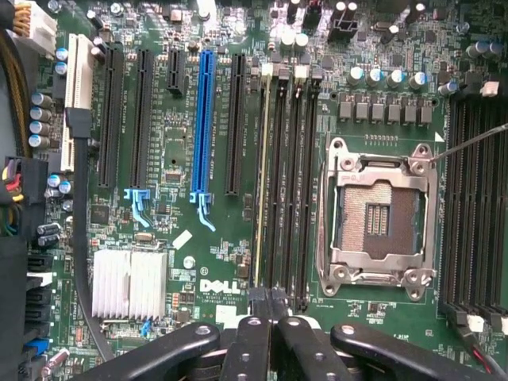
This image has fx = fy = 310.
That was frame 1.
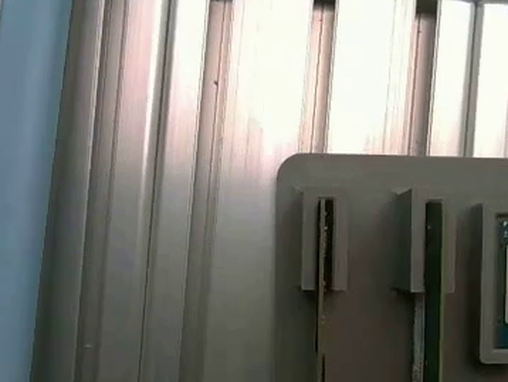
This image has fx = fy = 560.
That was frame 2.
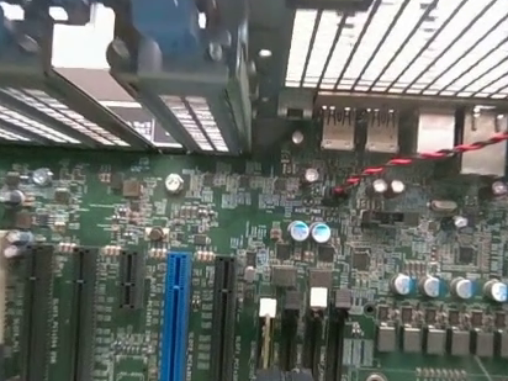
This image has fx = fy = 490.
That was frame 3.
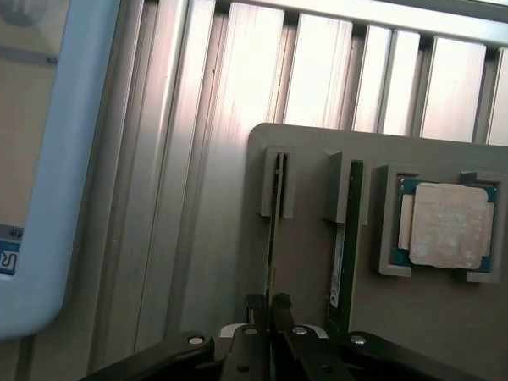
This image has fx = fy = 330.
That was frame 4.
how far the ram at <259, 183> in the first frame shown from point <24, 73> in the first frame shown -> 163 millimeters
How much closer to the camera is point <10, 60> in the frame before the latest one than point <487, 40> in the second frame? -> 111 millimeters
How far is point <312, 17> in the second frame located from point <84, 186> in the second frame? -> 110 millimeters
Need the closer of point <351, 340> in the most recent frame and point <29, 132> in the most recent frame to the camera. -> point <351, 340> in the most recent frame
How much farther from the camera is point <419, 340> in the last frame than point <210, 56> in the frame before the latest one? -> 79 millimeters
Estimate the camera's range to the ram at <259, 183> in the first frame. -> 201 millimeters
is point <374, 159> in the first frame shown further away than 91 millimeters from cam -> yes
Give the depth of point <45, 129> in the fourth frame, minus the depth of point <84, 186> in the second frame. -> -70 millimeters
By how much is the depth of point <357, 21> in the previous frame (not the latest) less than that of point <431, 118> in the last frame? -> 73 millimeters
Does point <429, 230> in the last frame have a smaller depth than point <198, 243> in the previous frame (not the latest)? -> yes
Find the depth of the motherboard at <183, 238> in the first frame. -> 205 millimeters
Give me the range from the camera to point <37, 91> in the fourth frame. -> 153 millimeters
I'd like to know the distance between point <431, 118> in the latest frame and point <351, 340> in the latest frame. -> 146 millimeters
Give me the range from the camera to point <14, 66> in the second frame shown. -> 189 millimeters
